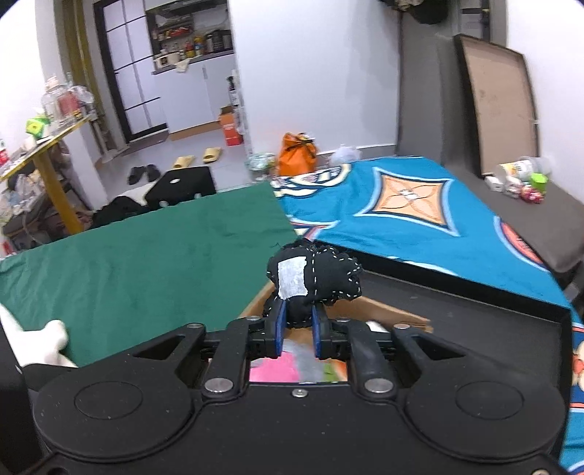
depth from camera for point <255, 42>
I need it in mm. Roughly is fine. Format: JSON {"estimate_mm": 1094}
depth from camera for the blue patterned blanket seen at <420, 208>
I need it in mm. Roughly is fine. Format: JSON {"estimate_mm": 477}
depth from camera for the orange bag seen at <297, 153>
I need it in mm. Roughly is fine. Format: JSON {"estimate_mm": 1320}
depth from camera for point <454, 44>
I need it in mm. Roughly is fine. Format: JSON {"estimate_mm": 494}
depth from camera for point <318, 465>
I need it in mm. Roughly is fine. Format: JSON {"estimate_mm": 34}
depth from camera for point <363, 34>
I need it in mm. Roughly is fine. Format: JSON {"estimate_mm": 1135}
